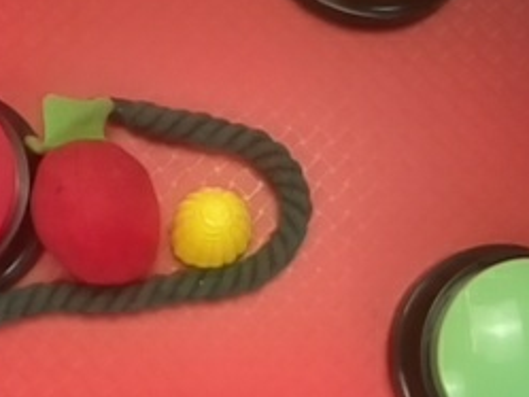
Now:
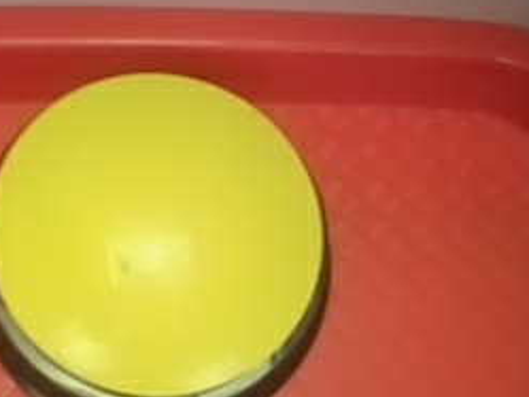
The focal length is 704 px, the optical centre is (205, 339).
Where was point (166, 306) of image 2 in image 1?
out of view
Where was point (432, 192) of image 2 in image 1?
out of view
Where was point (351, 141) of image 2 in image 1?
out of view
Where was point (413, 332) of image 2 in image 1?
out of view
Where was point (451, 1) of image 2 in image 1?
out of view
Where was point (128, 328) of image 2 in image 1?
out of view
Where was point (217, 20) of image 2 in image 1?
out of view
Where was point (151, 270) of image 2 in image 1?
out of view
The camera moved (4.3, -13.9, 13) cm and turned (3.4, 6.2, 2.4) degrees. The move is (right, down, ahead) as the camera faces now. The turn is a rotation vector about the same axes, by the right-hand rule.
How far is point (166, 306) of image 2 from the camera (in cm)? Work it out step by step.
In image 1: out of view, so can't triangulate
Depth ~ 14.1 cm
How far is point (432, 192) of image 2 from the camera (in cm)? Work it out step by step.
In image 1: out of view, so can't triangulate
Depth ~ 19.0 cm
